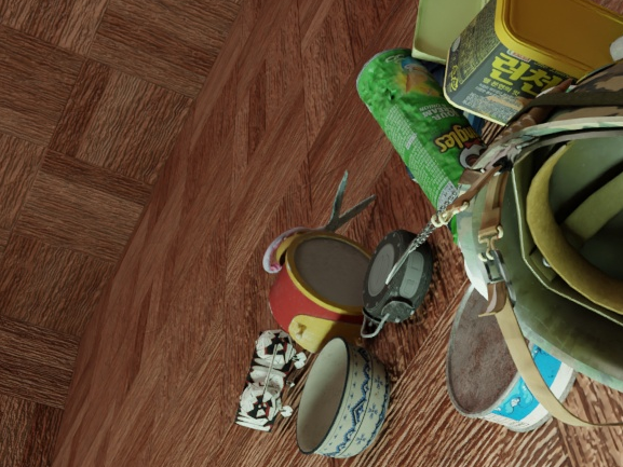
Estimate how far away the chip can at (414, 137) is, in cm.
88.5
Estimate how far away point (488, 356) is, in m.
0.724
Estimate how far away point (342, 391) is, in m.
0.940
